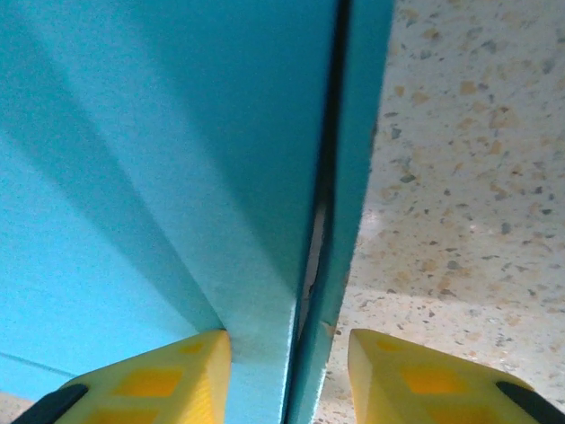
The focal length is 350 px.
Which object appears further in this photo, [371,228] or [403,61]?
[371,228]

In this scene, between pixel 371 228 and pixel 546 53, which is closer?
pixel 546 53

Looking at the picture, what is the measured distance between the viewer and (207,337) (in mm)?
84

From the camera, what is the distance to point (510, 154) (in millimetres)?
76

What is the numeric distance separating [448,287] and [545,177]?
0.04 m

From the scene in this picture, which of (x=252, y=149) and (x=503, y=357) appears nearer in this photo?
(x=252, y=149)

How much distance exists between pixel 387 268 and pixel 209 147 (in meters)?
0.06

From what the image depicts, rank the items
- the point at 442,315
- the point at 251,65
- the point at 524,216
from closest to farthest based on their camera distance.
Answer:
the point at 251,65, the point at 524,216, the point at 442,315

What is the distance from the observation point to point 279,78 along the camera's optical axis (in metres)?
0.06

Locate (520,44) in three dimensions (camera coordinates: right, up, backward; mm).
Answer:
(45, 32, -66)

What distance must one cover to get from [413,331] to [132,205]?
8.9cm

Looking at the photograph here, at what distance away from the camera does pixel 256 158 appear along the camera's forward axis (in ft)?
0.23

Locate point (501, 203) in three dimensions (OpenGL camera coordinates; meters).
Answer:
(0.051, 0.002, -0.081)

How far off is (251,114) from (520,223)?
68 mm

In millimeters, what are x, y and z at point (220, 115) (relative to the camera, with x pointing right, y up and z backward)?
(-12, 18, -67)

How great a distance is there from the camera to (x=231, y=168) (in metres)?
0.07

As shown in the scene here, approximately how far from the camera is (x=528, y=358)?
0.327ft

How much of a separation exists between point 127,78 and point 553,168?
9.0 cm

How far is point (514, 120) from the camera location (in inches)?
2.86

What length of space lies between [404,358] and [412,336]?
0.04 m

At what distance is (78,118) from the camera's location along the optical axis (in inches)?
2.98

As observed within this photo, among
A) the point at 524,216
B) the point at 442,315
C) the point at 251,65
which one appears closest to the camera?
the point at 251,65

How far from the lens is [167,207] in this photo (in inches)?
3.31
